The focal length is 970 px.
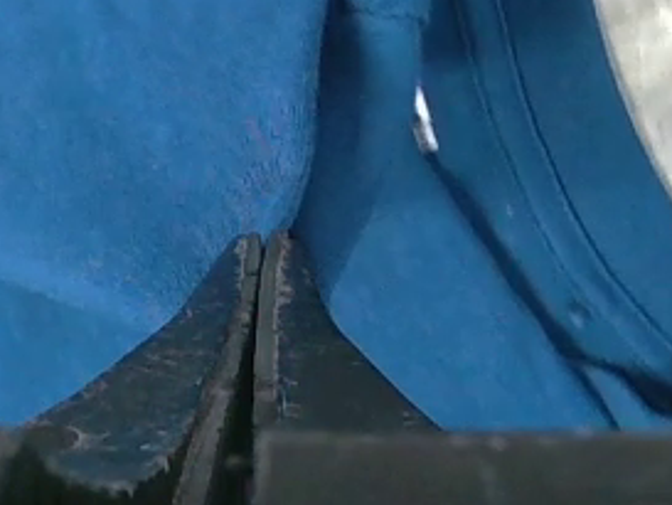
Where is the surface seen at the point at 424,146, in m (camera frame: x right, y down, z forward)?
(0.019, -0.023, 0.209)

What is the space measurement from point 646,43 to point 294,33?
6.8 cm

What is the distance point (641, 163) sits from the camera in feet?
0.633

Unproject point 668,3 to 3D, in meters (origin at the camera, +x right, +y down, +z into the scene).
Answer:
(0.063, -0.047, 0.180)

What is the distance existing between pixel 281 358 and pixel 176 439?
2.2cm

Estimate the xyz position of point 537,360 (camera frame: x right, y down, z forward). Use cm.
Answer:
(4.3, 2.3, 21.3)

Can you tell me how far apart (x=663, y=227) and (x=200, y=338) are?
0.123 m

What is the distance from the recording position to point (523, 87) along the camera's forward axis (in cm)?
19.6

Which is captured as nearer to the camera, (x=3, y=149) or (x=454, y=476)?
(x=454, y=476)

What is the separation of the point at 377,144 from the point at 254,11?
0.039 metres

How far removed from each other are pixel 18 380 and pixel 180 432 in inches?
8.59

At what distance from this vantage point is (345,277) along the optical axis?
22.2cm

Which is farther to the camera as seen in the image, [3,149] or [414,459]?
[3,149]

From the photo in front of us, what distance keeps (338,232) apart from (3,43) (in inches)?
4.12

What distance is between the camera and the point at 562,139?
19.7 cm

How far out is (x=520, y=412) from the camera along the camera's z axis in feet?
0.714

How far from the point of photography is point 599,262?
0.201m

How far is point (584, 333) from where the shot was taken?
20.8 centimetres

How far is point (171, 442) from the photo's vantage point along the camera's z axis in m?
0.076

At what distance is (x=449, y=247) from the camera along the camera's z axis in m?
0.212
